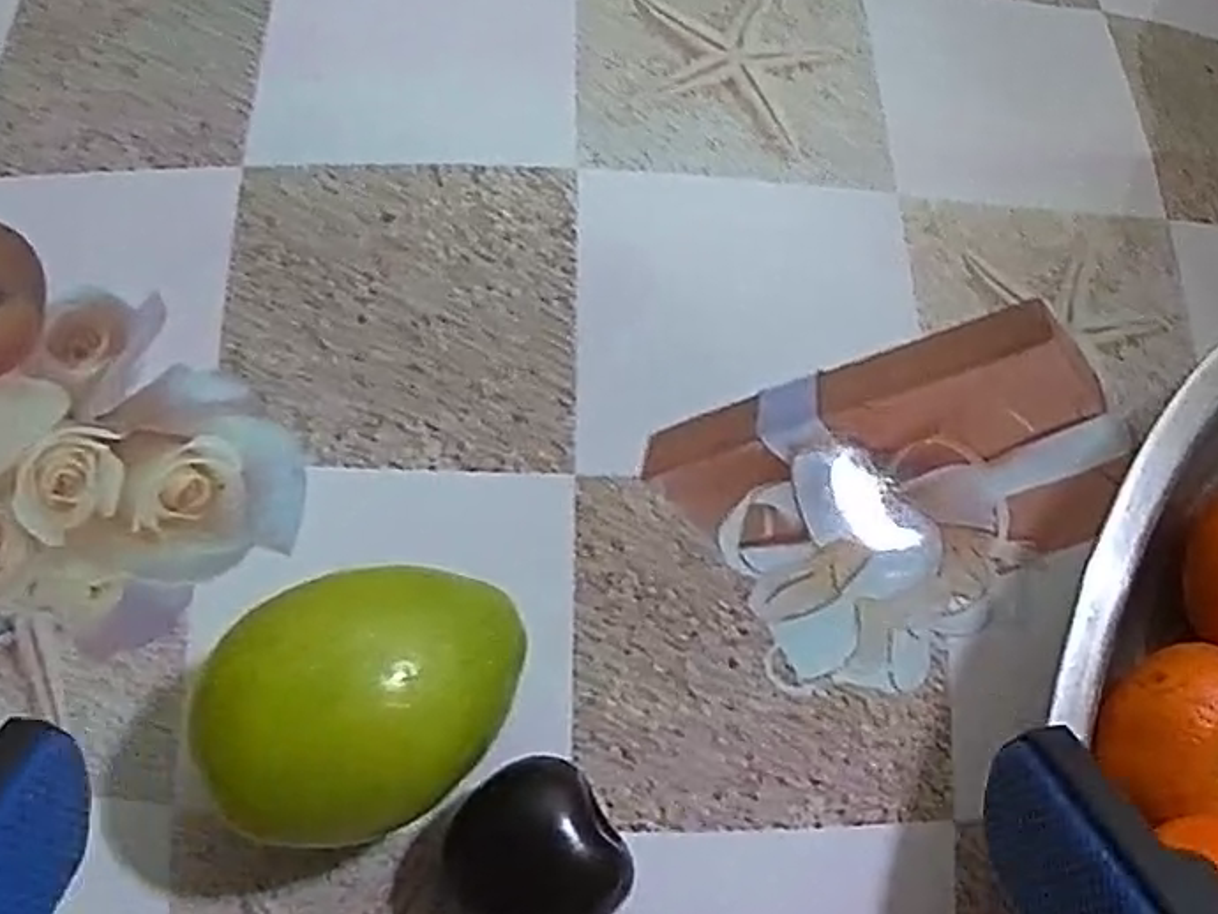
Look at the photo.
The green fruit at pixel [352, 703] is the destination. Which way should the dark plum at pixel [535, 842] be pushed: left or right?
Left.
At a 90 mm opening, is the green fruit at pixel [352, 703] too wide for the gripper fingers? Reply YES or NO.
NO.
vertically in the picture, does the dark plum at pixel [535, 842] go down or up to reach the green fruit at pixel [352, 703]?
Up.
